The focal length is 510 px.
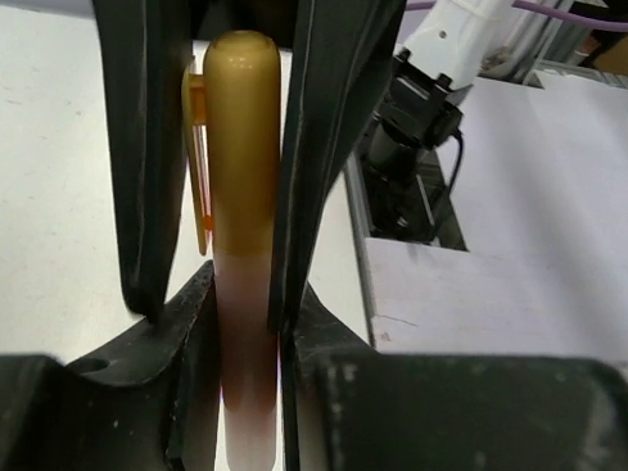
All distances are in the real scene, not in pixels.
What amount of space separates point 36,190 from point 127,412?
477 mm

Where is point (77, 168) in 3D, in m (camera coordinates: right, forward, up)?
(-0.235, 0.480, 0.066)

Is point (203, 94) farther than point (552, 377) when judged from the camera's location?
Yes

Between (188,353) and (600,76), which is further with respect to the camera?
(600,76)

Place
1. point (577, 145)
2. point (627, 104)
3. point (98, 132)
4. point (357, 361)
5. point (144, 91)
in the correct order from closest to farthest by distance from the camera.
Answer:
point (357, 361)
point (144, 91)
point (98, 132)
point (577, 145)
point (627, 104)

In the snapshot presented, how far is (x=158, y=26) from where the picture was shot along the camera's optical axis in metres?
0.073

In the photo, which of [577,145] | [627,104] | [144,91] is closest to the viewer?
[144,91]

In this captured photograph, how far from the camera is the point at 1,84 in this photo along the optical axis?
1.710 feet

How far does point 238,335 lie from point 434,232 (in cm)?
47.1

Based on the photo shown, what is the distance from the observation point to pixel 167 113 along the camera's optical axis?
8.1 centimetres

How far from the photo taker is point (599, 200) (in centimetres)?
68.9

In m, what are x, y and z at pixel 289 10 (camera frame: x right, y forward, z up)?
(-0.006, 0.122, 0.056)

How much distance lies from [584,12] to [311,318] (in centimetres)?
120.4

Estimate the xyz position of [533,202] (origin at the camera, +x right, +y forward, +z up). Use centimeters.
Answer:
(27.2, 64.9, 4.2)

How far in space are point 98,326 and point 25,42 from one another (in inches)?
15.76

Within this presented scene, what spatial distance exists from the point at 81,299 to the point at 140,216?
366 millimetres

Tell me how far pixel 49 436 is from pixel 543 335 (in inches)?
21.60

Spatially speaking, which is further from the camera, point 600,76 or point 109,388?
point 600,76

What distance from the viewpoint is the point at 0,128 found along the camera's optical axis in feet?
1.585

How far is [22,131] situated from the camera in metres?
0.490

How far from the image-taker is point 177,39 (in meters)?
0.087

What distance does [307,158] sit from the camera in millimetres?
78

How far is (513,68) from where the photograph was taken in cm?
82.4
